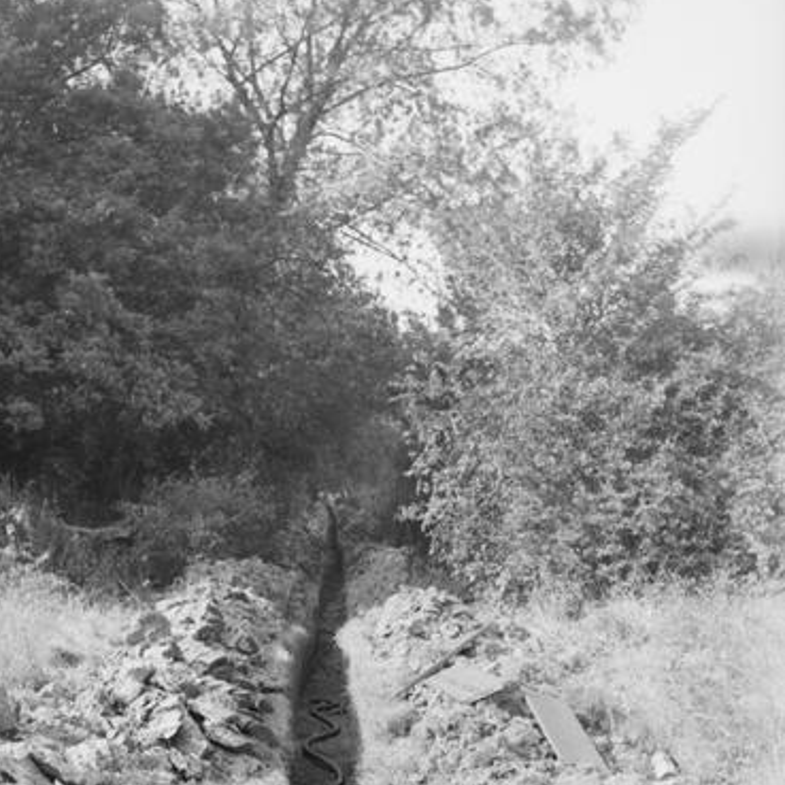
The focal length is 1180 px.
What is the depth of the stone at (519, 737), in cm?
872.7
